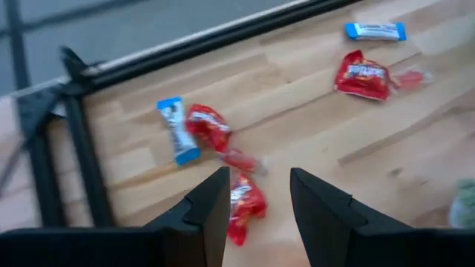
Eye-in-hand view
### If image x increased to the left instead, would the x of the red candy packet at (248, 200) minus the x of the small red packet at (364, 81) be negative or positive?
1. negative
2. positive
2

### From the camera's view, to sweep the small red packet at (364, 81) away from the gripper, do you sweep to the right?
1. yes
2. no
1

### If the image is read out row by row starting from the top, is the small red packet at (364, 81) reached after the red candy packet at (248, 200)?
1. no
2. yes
1

